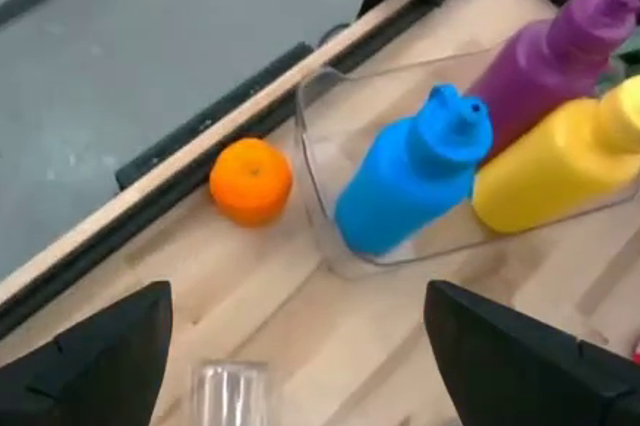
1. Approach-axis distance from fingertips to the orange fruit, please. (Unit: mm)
293 mm
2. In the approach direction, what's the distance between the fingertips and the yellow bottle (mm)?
230 mm
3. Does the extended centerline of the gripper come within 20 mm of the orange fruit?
nope
